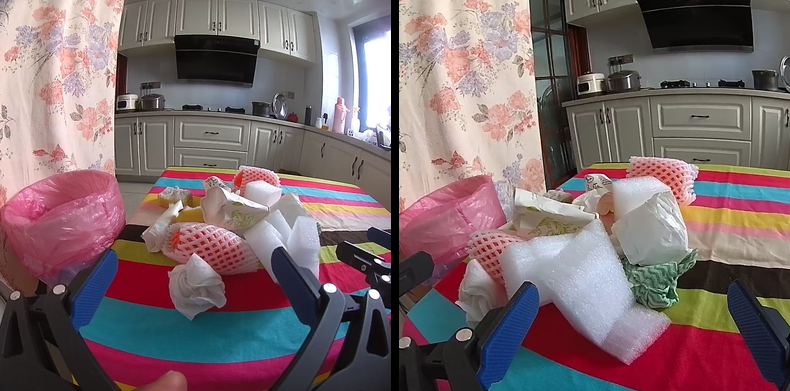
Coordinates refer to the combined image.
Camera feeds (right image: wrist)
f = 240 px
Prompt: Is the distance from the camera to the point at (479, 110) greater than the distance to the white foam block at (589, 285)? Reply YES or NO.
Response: YES.

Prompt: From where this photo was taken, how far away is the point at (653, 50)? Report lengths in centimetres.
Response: 195.8

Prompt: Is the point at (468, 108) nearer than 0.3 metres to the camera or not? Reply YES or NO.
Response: NO.

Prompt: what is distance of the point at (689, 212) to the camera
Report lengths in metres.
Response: 0.342

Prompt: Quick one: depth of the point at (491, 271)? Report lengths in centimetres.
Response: 23.0

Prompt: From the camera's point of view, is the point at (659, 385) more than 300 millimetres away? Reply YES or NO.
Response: NO.

